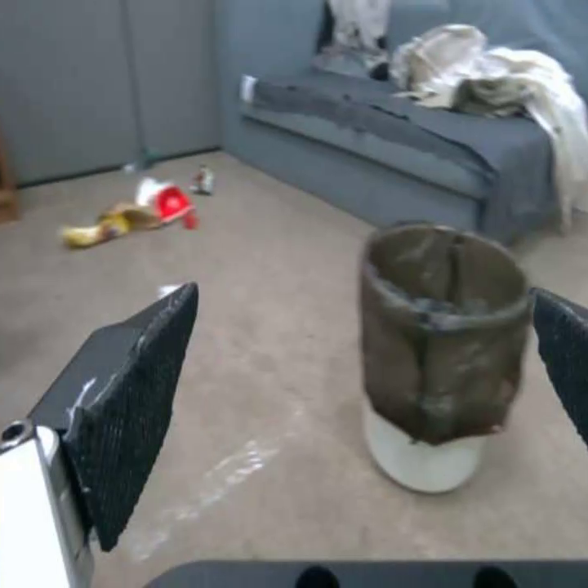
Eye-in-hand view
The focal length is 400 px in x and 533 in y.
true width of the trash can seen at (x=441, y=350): 213 millimetres
